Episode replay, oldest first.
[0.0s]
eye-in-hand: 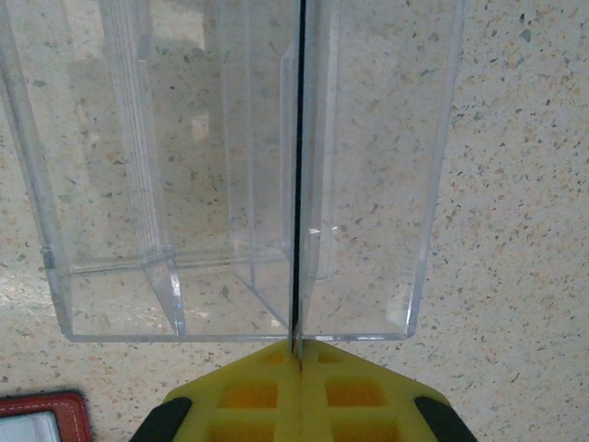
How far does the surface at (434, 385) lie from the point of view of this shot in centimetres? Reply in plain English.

I'd say 21.0cm.

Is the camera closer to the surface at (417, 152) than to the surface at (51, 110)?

No.

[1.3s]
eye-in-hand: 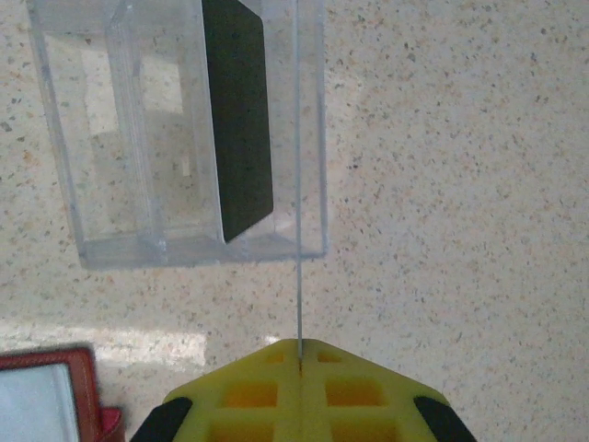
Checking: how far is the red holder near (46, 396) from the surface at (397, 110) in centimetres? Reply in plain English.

approx 25.3cm

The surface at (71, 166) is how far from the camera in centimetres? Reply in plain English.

Roughly 17.7cm from the viewpoint.

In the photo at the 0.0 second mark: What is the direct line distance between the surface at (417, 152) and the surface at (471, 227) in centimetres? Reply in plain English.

Around 5.0cm, point to point.

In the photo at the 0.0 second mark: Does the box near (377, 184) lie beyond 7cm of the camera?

Yes.

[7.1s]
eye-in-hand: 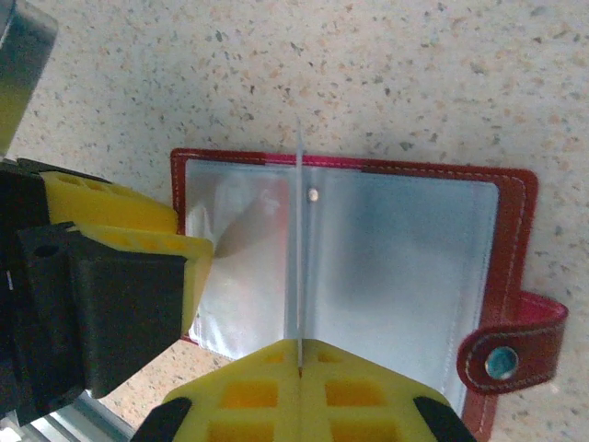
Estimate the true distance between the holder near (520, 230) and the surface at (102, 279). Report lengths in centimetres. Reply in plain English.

They're about 13.4cm apart.

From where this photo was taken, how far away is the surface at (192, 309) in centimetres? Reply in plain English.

It's 14.2cm away.

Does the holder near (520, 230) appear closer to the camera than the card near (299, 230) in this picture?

Yes.

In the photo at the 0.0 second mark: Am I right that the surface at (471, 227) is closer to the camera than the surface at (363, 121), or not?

No.

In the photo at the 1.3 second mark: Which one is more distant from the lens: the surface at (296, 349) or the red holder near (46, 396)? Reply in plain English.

The red holder near (46, 396) lies farther out.

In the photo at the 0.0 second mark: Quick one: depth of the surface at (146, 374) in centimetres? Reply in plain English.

Roughly 16.6cm.

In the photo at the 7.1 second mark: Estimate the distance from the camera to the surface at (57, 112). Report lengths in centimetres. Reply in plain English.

Looks like 22.4cm.

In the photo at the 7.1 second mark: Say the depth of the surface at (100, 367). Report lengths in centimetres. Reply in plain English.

About 12.0cm.

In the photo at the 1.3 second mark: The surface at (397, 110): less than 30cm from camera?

Yes.

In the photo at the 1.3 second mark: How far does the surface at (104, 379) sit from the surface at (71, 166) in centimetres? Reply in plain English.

It comes to 12.2cm.

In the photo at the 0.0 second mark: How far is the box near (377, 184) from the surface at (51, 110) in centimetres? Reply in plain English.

~12.4cm

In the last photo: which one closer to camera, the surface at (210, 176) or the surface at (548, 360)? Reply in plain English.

Looks like the surface at (548, 360).

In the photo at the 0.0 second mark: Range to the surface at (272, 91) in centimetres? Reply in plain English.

Close to 13.2cm.

